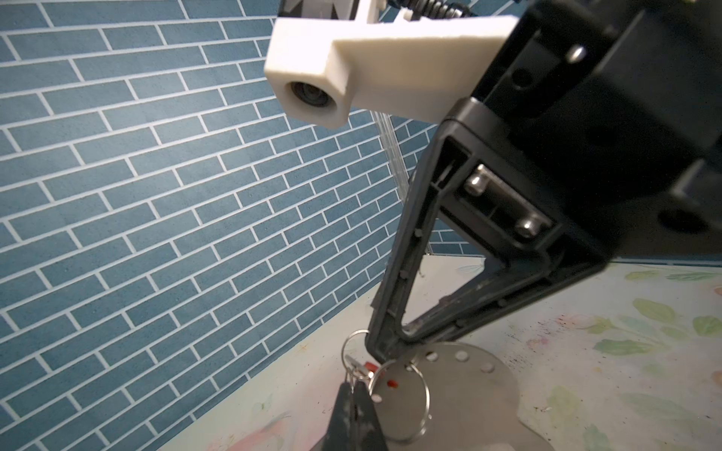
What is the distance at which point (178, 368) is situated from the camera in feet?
1.75

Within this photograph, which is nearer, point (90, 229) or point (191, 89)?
point (90, 229)

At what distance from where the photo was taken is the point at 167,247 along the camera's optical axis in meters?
0.52

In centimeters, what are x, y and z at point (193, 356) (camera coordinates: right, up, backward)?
(-34.1, -22.2, -54.8)

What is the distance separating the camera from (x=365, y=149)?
0.78 metres

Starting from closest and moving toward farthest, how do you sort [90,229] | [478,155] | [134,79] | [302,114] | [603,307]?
[478,155]
[302,114]
[603,307]
[90,229]
[134,79]

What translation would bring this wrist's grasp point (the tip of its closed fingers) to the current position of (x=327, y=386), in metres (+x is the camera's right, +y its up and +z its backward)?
(-0.041, -0.185, -0.363)

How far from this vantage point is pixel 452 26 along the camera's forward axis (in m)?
0.08

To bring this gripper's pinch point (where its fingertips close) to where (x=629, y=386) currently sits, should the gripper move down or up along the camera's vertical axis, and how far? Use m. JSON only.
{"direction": "down", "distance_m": 0.088}

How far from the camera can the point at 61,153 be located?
443mm

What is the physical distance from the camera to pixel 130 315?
19.39 inches

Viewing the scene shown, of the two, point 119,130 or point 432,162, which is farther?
point 119,130

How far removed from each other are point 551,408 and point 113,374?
0.71m

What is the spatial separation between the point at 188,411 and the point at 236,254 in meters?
0.33

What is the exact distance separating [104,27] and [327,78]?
2.196ft

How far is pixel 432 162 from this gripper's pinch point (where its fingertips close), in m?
0.08

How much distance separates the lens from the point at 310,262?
0.69 m

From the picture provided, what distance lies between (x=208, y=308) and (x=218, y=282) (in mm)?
56

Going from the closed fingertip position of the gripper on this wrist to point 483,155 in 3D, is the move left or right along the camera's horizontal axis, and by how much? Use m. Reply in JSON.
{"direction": "right", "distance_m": 0.042}

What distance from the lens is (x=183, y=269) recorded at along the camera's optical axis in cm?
53.7

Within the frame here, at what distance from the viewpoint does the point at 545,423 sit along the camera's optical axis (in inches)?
10.65

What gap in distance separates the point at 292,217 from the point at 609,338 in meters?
0.62

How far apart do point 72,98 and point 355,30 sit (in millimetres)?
637

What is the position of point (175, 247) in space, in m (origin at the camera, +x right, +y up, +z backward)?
(-0.368, -0.002, -0.529)

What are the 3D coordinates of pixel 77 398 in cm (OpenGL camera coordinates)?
(-49.5, -25.4, -45.4)

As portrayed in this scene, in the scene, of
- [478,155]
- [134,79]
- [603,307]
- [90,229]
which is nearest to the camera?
[478,155]

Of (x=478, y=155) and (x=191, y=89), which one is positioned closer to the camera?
(x=478, y=155)
